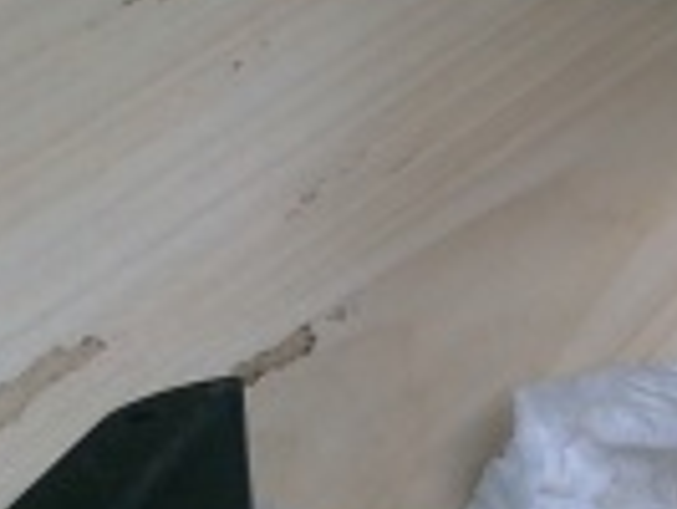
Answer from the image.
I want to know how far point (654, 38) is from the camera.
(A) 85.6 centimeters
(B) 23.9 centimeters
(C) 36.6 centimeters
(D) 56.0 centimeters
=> B
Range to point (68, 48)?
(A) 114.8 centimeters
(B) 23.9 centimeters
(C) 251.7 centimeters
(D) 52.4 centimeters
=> B
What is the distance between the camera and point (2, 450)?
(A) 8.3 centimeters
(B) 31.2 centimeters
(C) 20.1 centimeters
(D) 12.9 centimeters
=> C
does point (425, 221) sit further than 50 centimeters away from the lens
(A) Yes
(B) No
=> B
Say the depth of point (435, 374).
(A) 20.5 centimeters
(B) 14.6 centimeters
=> A
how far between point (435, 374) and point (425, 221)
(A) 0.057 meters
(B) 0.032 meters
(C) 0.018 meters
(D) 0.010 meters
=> B
